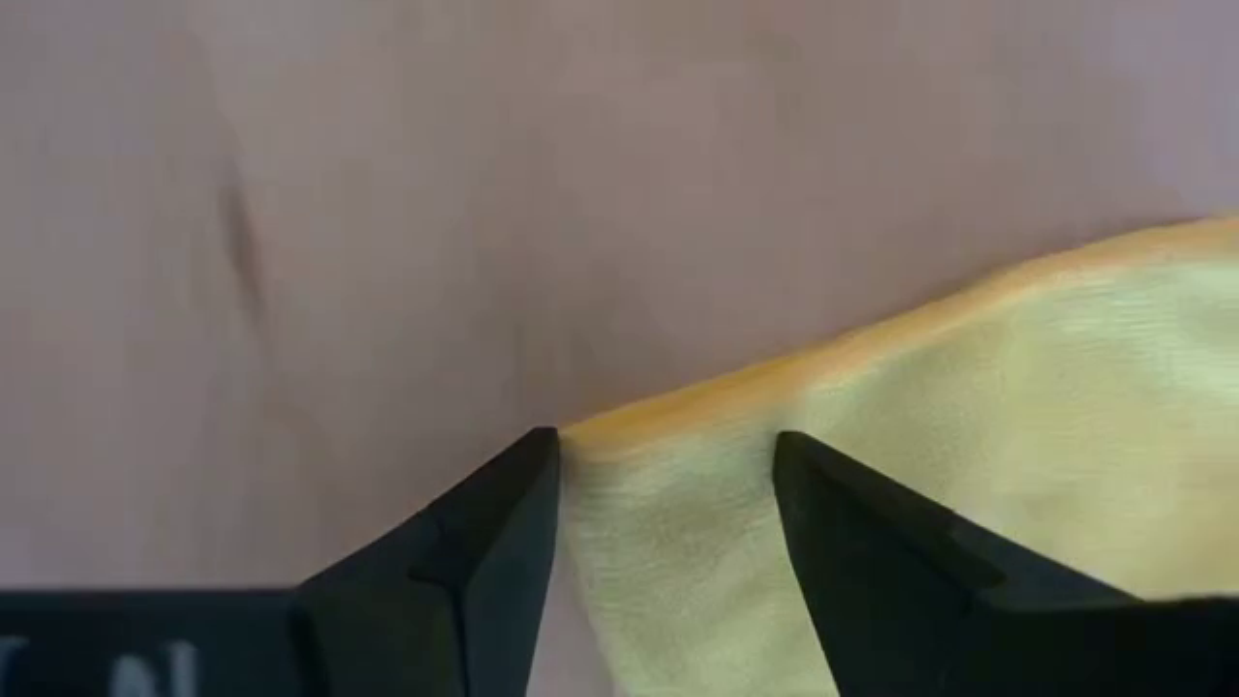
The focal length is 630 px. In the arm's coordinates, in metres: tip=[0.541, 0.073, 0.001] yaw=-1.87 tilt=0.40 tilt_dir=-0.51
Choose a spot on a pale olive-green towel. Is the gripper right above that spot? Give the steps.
Pale olive-green towel: pixel (1034, 397)
Where the gripper would land: (677, 454)
Error right in the image ≈ 0.071 m
Error up in the image ≈ 0.009 m
Image right, in the arm's axes = (cos(yaw), sin(yaw)) = (cos(-1.87), sin(-1.87)) = (-0.295, -0.956)
Image up, in the arm's axes = (-sin(yaw), cos(yaw)) = (0.956, -0.295)
Move = error right × image right + error up × image up = 0.071 × (-0.295, -0.956) + 0.009 × (0.956, -0.295) = (-0.012, -0.071) m
Goal = tip + move = (0.541, 0.073) + (-0.012, -0.071) = (0.529, 0.002) m
Length of the move = √((-0.012)² + (-0.071)²) = 0.072 m
Lined up (within 0.02 m)? 0.072 ≥ 0.02, so no
